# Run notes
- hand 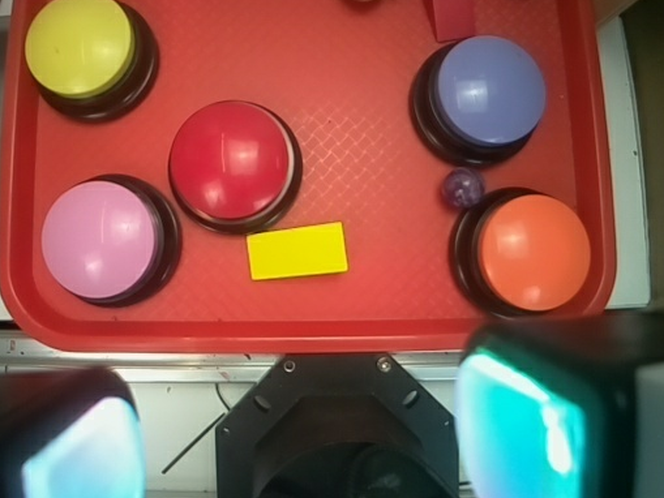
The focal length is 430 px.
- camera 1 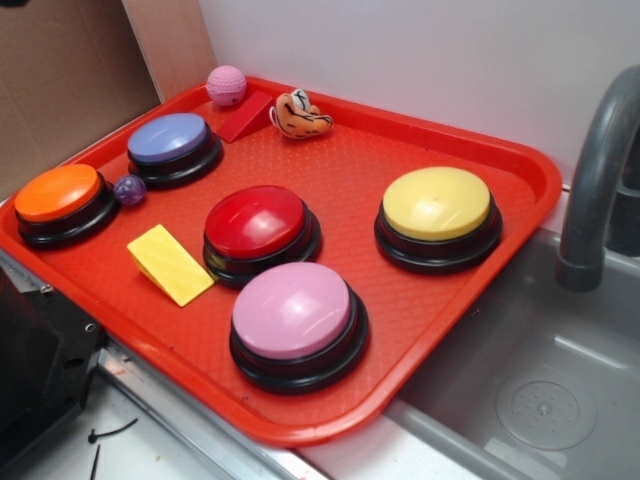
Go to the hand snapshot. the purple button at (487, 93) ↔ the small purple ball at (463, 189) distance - 6.2 centimetres.
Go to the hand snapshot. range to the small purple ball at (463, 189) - 27.5 centimetres.
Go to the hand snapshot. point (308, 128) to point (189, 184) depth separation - 4.1 centimetres.
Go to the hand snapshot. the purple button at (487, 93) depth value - 26.8 centimetres.
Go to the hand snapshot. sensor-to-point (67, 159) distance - 28.3 centimetres.
